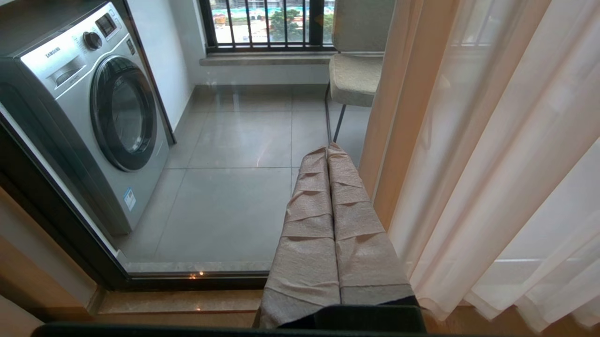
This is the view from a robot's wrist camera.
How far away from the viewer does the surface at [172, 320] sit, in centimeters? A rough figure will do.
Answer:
Estimated at 107 cm.
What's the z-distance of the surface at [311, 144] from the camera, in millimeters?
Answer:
It's 1638 mm away.
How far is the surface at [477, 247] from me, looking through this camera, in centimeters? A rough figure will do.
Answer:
About 74 cm from the camera.
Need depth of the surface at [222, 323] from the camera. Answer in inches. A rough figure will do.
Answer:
Looks like 42 in.
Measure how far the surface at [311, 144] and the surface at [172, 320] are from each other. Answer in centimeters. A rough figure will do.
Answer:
approx 101 cm
